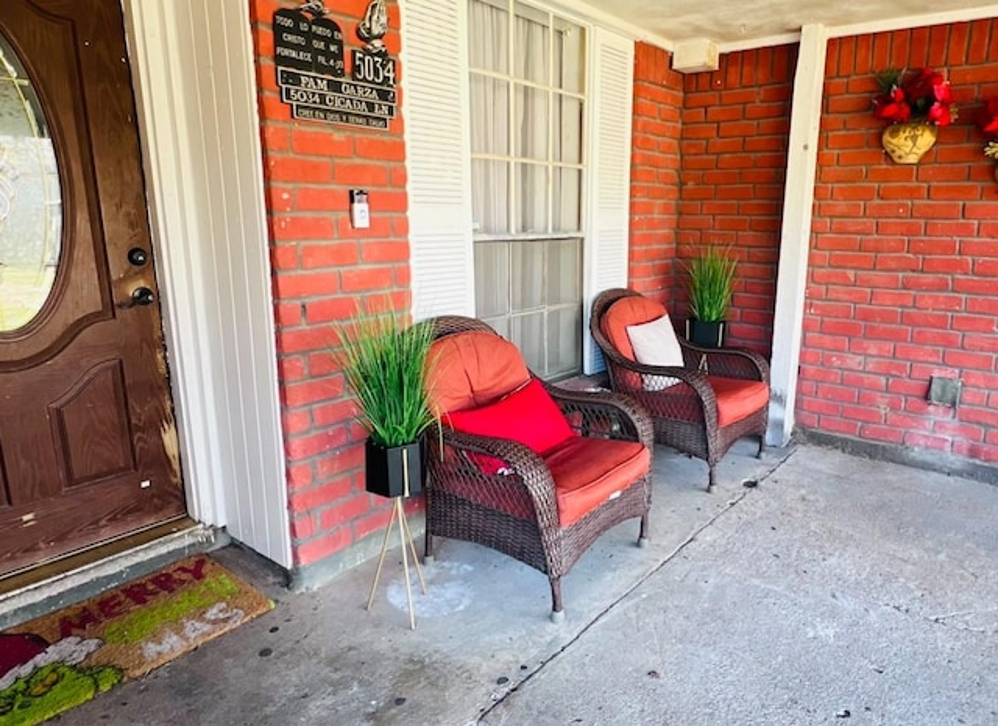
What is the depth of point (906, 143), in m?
3.328
